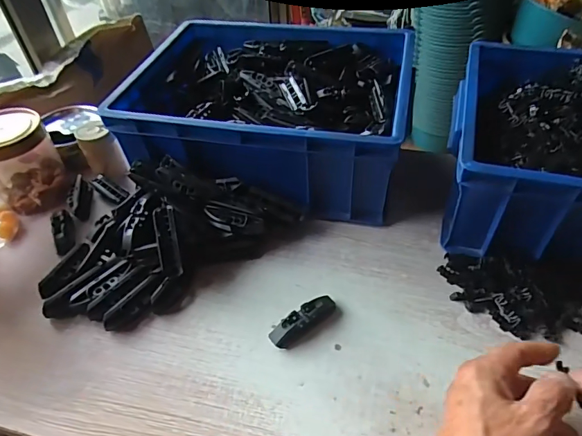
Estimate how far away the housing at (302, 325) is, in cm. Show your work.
Edge pixels: (272, 343), (331, 298)
Actual size ≈ 7.2 cm
Size in the image = √((331 − 272)² + (343 − 298)²) = 74 px
Focal length ≈ 430 px
Distance from the camera = focal length × actual size / size in the image = 430 × 7.2 / 74 = 41.8 cm
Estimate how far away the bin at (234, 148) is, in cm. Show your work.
Edge pixels: (101, 103), (406, 135)
Actual size ≈ 41.3 cm
Size in the image = √((406 − 101)² + (135 − 103)²) = 307 px
Distance from the camera = focal length × actual size / size in the image = 430 × 41.3 / 307 = 57.8 cm
